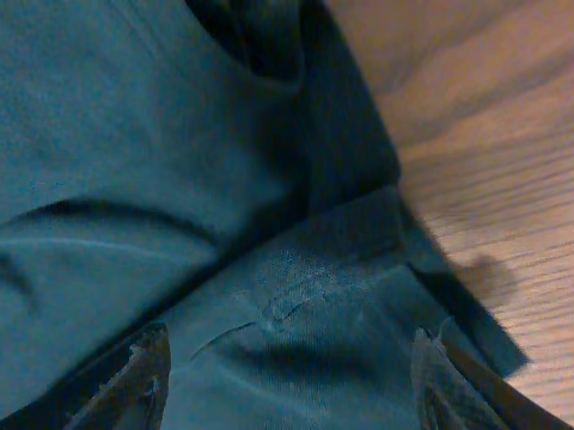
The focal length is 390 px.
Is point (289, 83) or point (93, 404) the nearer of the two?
point (93, 404)

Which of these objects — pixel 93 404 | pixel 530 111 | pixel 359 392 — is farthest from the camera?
pixel 359 392

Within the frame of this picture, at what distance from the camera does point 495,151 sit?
133 mm

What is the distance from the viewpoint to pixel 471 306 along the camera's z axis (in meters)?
0.14

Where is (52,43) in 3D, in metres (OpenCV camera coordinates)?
(-0.085, -0.062, 0.141)

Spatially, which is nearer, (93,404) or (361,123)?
(93,404)

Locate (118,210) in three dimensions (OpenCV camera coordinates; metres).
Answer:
(-0.064, -0.002, 0.149)

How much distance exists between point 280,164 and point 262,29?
4.6 centimetres

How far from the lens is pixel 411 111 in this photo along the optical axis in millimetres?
133

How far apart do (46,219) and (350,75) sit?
0.13 metres

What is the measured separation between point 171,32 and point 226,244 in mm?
78

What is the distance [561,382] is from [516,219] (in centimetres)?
6.8

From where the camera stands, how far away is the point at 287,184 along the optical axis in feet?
0.47

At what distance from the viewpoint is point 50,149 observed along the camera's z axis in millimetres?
146

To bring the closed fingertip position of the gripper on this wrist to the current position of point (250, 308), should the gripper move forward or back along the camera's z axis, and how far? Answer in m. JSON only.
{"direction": "forward", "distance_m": 0.054}

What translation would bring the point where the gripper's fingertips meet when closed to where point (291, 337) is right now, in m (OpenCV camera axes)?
(0.001, 0.013, 0.055)

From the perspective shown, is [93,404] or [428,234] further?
[428,234]

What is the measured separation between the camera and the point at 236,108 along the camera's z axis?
13.9 centimetres

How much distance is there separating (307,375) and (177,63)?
4.98 inches

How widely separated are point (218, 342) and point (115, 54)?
0.12 meters

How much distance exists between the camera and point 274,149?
0.459 ft

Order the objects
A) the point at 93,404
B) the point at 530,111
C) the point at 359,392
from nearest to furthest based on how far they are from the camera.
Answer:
the point at 93,404, the point at 530,111, the point at 359,392

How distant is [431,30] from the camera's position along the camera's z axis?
0.13 meters

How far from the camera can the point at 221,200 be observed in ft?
0.48

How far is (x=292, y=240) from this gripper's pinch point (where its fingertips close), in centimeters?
5.3

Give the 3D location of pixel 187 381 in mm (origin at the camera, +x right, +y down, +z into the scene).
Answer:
(-41, 68, 159)

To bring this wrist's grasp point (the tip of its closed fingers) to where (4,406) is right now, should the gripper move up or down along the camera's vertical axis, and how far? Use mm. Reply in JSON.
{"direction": "down", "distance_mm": 51}
